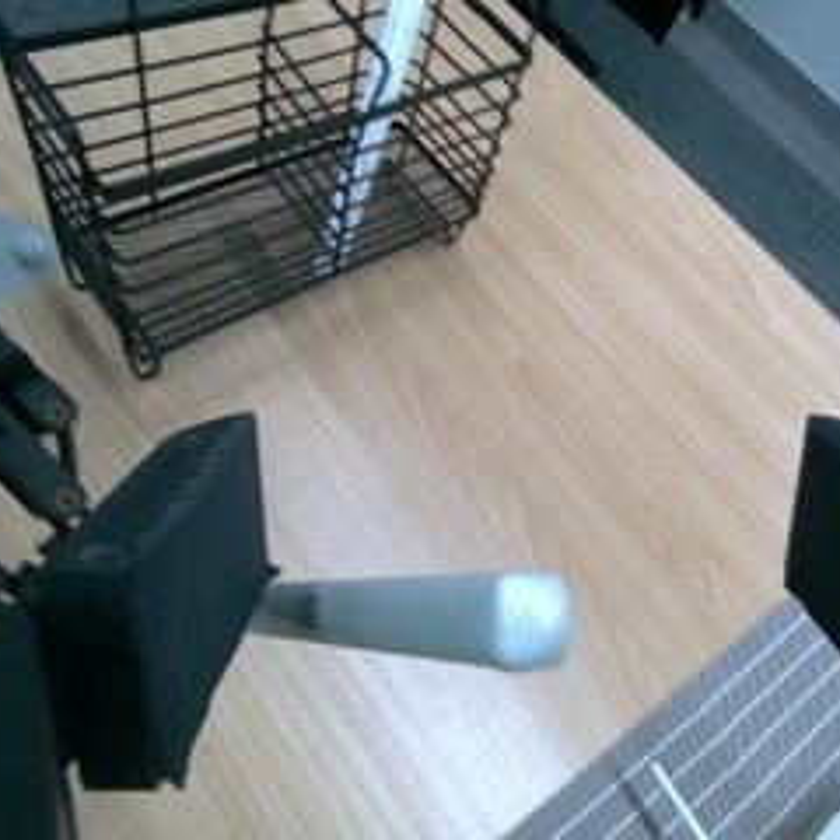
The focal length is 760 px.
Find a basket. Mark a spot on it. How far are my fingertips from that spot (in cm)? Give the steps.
Where the fingertips would meet: pixel (520, 463), depth ≈ 11.2 cm
Basket: pixel (229, 190), depth ≈ 41.8 cm
Forward = object depth - fingertip depth = 41.8 - 11.2 = 30.6 cm
Right of the fingertips ≈ -13.6 cm
Down from the fingertips ≈ -13.2 cm
Distance = sqrt(forward^2 + right^2 + down^2) = sqrt(30.6^2 + (-13.6)^2 + (-13.2)^2) = 36.0 cm
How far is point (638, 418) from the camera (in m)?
0.41
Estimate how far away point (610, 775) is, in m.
0.31
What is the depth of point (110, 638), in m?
0.06
